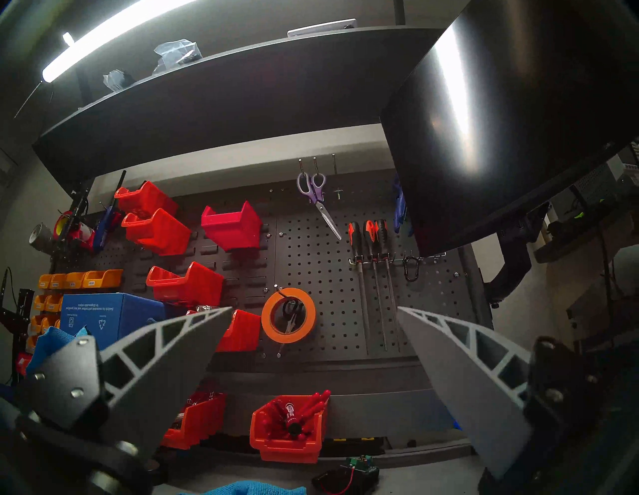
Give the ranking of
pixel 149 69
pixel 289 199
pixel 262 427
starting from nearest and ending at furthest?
pixel 262 427 < pixel 289 199 < pixel 149 69

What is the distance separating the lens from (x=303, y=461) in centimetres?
30.3

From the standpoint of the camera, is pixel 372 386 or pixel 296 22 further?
pixel 296 22

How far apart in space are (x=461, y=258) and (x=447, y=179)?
10.78 inches

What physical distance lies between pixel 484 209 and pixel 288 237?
1.499 ft

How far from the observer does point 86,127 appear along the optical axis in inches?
25.99

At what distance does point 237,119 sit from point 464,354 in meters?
0.84

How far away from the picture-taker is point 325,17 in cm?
125.8

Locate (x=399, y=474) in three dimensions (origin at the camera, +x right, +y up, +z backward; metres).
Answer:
(0.158, -0.428, -0.372)

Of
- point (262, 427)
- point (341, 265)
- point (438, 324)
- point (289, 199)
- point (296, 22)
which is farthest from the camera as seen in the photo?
point (296, 22)

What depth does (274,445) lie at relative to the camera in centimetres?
30.5

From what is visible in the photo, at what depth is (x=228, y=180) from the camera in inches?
36.29

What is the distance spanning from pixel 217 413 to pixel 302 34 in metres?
0.88

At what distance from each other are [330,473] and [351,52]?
2.995 ft

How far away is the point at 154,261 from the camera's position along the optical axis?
0.68 meters

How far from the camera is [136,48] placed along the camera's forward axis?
125.1cm

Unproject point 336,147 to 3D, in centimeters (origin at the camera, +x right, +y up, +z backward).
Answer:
(8.1, 37.6, -91.4)

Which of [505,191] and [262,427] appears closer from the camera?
[505,191]

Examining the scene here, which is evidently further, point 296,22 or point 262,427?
point 296,22

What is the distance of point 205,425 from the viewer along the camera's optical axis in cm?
39.2

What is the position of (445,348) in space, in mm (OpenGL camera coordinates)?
(43, -34, -75)

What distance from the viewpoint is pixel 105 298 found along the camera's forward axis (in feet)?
1.21

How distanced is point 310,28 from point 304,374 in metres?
0.81
